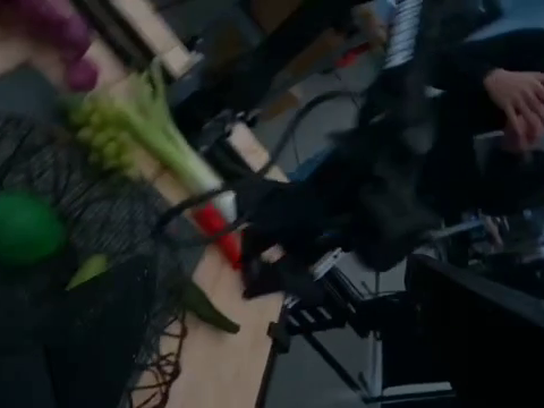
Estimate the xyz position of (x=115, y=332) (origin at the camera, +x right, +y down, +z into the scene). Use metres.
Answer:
(-0.034, 0.028, 0.078)

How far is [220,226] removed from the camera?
1.986ft

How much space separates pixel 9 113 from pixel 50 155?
0.08m

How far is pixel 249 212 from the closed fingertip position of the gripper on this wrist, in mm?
274

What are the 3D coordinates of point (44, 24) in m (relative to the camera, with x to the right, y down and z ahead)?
(-0.286, -0.226, 0.445)

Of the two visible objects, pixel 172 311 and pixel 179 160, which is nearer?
pixel 172 311

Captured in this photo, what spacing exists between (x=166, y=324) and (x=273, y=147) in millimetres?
2373

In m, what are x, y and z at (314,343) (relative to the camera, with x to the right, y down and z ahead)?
(0.254, 0.844, 2.216)

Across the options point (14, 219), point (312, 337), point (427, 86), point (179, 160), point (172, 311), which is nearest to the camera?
point (14, 219)

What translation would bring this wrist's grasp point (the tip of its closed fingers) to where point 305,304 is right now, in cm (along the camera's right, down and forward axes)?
(7.1, 20.9, 73.1)

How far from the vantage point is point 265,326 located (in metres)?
0.64

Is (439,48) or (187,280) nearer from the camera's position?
(439,48)

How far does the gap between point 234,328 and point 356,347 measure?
231.1cm

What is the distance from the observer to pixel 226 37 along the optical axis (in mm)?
2351

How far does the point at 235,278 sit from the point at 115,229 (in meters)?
0.23

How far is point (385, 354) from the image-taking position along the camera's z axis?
2.75m

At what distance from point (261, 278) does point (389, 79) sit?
25.2cm

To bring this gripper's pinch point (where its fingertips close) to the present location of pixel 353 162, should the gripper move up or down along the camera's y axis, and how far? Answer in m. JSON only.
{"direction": "up", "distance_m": 0.062}

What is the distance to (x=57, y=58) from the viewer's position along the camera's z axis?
1.635 feet

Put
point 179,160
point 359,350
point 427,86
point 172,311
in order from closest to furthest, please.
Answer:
point 427,86
point 172,311
point 179,160
point 359,350

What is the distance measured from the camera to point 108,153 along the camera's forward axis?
46.9 cm

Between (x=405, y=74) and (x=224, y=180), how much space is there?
0.39 m

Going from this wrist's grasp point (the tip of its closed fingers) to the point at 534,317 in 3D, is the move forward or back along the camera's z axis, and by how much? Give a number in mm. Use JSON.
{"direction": "back", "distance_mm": 41}

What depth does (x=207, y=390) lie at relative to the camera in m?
0.49

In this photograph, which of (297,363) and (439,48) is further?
(297,363)

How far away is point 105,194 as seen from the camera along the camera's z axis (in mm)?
469

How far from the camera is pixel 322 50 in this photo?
2445mm
